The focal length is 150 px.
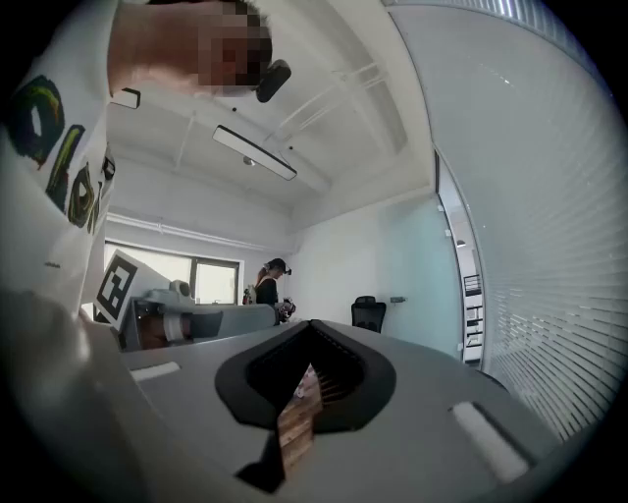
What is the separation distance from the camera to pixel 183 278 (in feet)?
6.919

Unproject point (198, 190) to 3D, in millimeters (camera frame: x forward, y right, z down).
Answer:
(2216, -2124, -1060)

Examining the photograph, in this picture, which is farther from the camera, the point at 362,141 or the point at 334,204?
the point at 334,204

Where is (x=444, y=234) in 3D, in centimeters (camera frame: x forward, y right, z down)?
(155.2, 169.0, -17.5)

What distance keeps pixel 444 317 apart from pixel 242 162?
3.887m

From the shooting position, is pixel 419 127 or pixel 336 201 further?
pixel 336 201

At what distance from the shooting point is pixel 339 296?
2.420 metres

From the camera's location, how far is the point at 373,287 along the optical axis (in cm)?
207.4

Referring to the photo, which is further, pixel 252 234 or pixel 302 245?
pixel 302 245

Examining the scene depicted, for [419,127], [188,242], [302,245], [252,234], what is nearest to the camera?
[419,127]

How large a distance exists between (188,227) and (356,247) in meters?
2.816

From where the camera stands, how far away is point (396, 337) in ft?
5.515

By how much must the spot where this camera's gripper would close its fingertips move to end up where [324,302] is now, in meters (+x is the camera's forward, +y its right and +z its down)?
(2.479, 0.185, 0.928)

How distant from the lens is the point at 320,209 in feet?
10.378

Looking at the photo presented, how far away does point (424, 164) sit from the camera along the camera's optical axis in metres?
1.767

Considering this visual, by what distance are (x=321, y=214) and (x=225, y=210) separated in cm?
193.6

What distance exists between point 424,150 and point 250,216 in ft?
10.399

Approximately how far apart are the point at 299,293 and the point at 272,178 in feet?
8.013

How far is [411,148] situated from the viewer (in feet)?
6.749

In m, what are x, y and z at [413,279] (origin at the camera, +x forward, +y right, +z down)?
(1.727, 1.310, 0.418)

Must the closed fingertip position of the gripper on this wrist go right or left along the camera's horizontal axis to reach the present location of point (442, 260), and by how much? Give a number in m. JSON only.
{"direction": "right", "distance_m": 1.618}

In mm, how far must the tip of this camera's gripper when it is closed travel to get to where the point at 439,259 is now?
2158

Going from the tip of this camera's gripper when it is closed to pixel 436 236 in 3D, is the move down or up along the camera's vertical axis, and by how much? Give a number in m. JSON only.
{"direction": "up", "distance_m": 0.205}

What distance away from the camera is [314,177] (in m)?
2.730

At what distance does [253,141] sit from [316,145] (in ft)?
3.458

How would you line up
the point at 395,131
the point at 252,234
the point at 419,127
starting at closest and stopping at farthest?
the point at 419,127 → the point at 395,131 → the point at 252,234

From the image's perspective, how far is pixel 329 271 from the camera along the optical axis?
2655 millimetres
